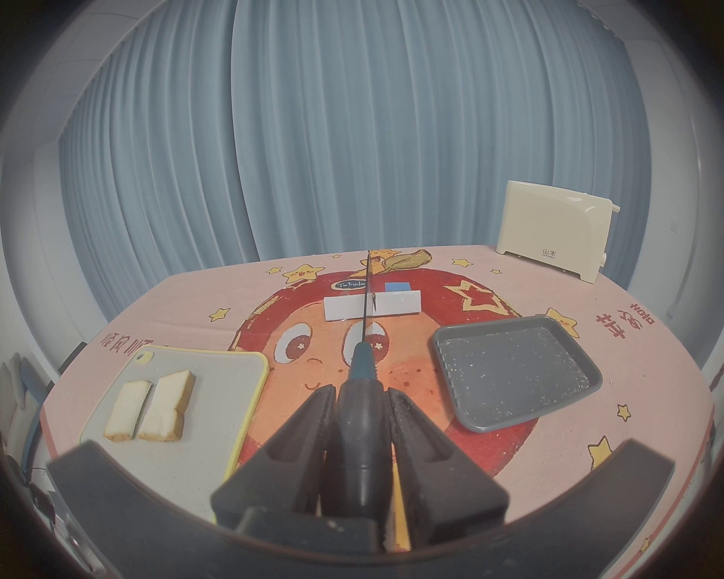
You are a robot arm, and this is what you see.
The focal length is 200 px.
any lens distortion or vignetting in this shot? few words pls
Yes, fisheye distortion with dark corners.
depth from camera for the grey tray at (513, 370)
I'd estimate 14.0 cm.
Camera-wise, the point at (461, 305) or the point at (200, 399), which is closer?
Looks like the point at (200, 399).
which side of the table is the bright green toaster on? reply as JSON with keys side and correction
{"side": "right", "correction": "the toaster is cream, not bright green"}
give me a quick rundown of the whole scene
A black gripper holds a knife upright over a table with a pink cartoon-print cover. Two pieces of bread sit on a cutting board on the left, with an empty dark grey tray and a toaster on the right. A blue-grey curtain hangs behind the table.
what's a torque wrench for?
It tightens a bolt or nut to a set torque.
How far off is the point at (500, 380) from whoever took this picture?
Around 13.5 cm.
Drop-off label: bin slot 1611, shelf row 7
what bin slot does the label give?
The label gives bin slot 1611.
